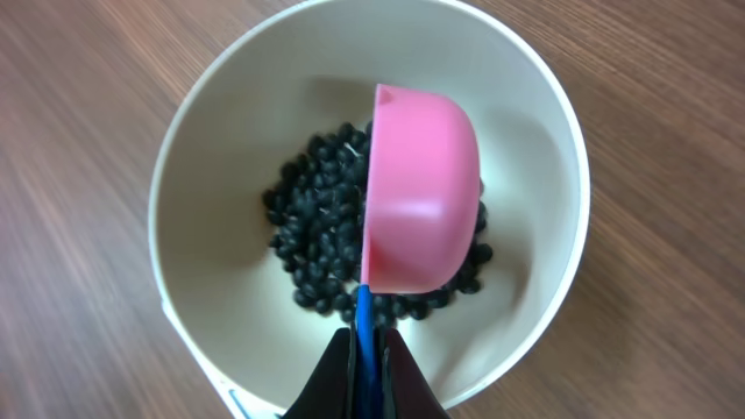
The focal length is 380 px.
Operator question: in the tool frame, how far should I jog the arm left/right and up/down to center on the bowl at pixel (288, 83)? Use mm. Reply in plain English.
To center the bowl at pixel (288, 83) on the tool axis, the gripper moves 41 millimetres to the left and 50 millimetres up.
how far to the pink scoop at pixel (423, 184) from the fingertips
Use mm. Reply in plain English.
About 46 millimetres from the pink scoop at pixel (423, 184).
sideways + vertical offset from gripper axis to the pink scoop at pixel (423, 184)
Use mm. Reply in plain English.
The sideways and vertical offset from the gripper's axis to the pink scoop at pixel (423, 184) is 15 millimetres to the right and 33 millimetres up.
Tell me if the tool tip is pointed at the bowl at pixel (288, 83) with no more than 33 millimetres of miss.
nope
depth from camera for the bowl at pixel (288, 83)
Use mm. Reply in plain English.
Maybe 188 millimetres.
